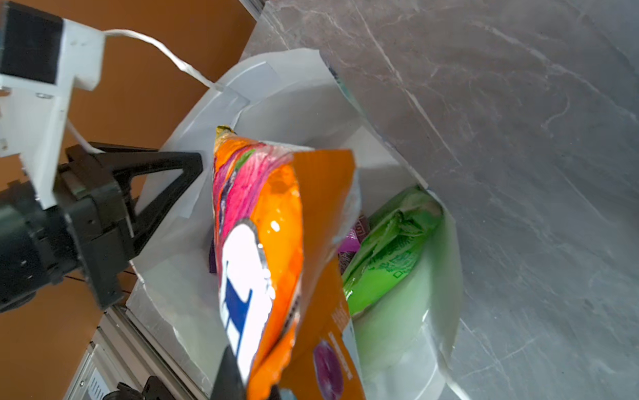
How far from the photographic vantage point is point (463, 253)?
1.341ft

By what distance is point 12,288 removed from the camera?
15.7 centimetres

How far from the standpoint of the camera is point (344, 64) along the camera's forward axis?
0.59m

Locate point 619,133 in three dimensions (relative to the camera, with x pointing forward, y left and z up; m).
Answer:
(0.388, -0.273, 0.061)

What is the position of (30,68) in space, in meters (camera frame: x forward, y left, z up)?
(0.136, 0.137, 0.058)

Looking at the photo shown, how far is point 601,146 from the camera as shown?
390mm

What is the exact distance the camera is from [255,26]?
0.77 metres

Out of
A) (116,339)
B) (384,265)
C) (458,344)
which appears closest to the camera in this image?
(384,265)

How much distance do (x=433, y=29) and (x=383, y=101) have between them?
0.396ft

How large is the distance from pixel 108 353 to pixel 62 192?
1.959 feet

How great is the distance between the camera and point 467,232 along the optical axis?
1.360 feet

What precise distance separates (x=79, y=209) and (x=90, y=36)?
84mm

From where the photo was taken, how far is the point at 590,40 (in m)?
0.43

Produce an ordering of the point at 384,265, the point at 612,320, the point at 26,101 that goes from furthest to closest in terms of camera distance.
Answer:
the point at 612,320 → the point at 384,265 → the point at 26,101

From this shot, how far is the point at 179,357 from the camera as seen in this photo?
535 millimetres

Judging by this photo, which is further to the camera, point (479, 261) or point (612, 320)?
point (479, 261)

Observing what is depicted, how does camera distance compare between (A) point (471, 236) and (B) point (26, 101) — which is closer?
(B) point (26, 101)

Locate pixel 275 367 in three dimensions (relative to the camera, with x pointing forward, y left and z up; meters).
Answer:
(0.070, 0.009, -0.030)

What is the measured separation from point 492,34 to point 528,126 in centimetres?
13.9

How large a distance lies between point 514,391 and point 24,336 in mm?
719

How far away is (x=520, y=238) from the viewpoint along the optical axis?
1.286 feet

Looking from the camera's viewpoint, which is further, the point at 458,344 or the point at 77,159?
the point at 458,344

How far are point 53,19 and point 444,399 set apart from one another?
1.380 ft
